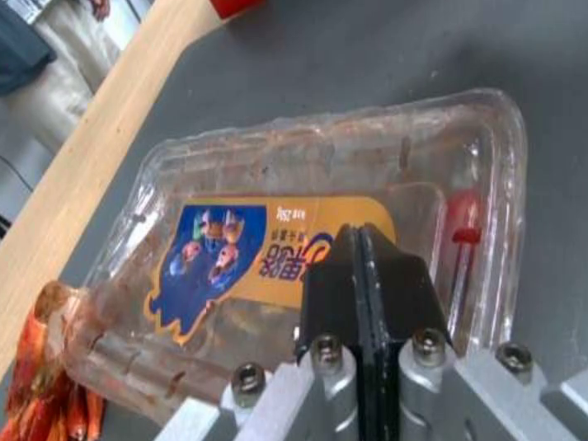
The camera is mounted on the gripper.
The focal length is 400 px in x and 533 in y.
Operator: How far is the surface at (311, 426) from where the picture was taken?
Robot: Looks like 3in.
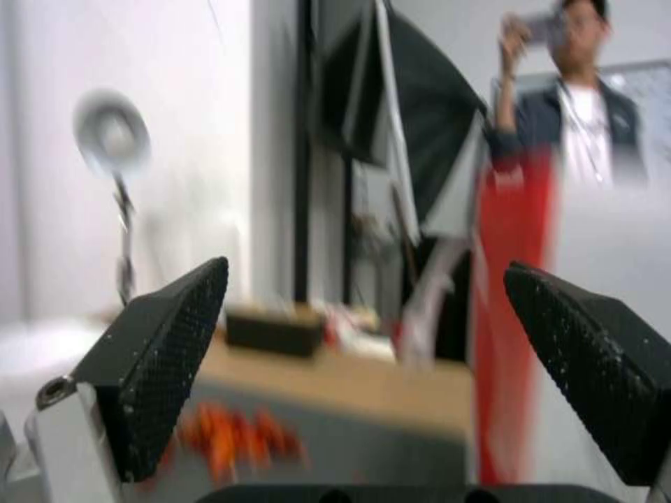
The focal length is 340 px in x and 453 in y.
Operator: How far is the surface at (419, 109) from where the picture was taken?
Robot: Looks like 50in.
